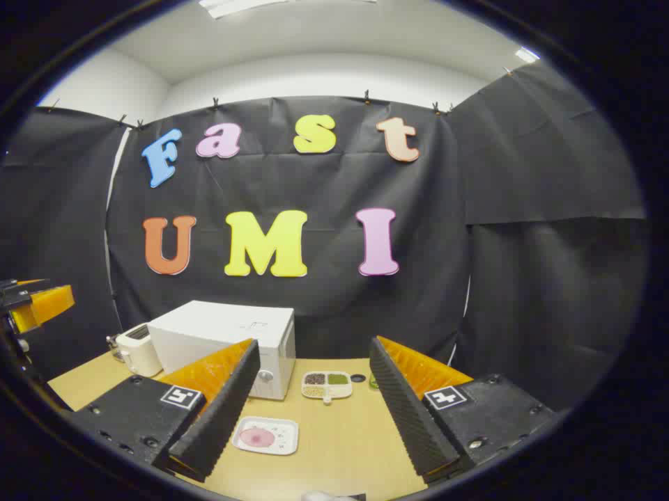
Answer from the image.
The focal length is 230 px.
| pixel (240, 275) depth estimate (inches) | 34.9 |
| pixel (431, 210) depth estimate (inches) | 35.9 |
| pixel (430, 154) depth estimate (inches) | 35.1 |
